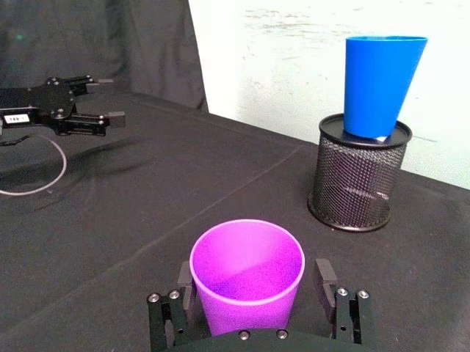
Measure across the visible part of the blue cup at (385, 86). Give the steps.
Real size ≈ 8.5 cm
Edges: (384, 137), (386, 37)
Size in the image = √((386 − 384)² + (137 − 37)²) = 100 px
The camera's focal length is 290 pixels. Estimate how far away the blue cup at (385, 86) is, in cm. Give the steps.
Distance from the camera = focal length × real size ÷ size in the image = 290 × 8.5 ÷ 100 = 24.6 cm
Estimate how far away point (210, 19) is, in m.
0.928
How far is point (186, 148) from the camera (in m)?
0.487
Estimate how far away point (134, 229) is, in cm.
30.7
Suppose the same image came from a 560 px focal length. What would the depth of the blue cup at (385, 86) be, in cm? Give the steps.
Distance from the camera = focal length × real size ÷ size in the image = 560 × 8.5 ÷ 100 = 47.6 cm
